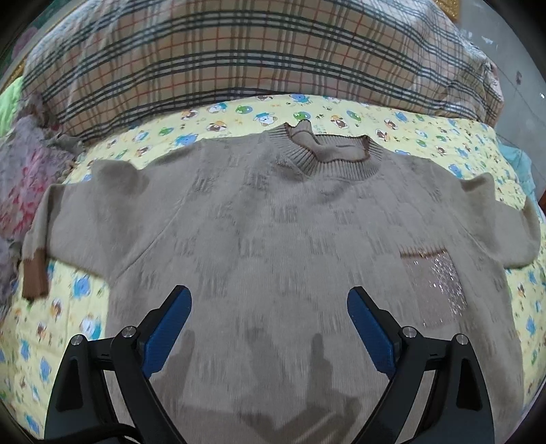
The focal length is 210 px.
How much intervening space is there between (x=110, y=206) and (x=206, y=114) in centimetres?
21.4

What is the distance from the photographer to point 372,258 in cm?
18.3

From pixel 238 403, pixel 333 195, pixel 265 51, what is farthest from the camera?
pixel 265 51

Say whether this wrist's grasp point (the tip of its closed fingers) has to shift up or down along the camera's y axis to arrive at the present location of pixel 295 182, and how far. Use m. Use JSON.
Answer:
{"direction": "up", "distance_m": 0.086}

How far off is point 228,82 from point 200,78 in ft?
0.164

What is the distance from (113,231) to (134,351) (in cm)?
16.8

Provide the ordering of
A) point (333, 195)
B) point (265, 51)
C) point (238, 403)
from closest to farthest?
1. point (238, 403)
2. point (333, 195)
3. point (265, 51)

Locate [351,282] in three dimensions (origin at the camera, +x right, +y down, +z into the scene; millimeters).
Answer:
(72, 46, 169)

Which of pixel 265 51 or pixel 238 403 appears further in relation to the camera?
pixel 265 51

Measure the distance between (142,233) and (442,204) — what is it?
0.376 metres

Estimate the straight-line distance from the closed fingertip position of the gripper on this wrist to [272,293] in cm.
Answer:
3.7

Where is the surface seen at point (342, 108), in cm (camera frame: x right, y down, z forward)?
(13.0, -21.5, 31.3)

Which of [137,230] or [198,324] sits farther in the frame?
[137,230]

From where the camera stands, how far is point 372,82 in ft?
1.001

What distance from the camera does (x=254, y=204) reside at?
210 mm

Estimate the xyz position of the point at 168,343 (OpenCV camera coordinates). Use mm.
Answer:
(-44, 50, 76)

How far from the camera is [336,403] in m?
0.110

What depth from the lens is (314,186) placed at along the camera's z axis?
0.224 meters

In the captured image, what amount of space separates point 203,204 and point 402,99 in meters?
0.451

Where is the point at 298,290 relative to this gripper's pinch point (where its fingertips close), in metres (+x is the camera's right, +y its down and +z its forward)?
(0.024, 0.014, 0.034)

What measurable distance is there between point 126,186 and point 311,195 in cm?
21.7

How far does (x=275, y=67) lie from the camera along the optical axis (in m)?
0.285

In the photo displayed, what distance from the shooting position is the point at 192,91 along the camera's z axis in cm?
29.9

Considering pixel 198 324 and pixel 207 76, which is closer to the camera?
pixel 198 324

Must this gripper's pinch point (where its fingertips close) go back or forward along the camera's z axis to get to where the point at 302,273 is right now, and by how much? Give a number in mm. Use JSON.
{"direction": "forward", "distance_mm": 43}

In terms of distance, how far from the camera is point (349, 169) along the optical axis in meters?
0.237

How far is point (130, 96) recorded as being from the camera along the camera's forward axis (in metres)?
0.269
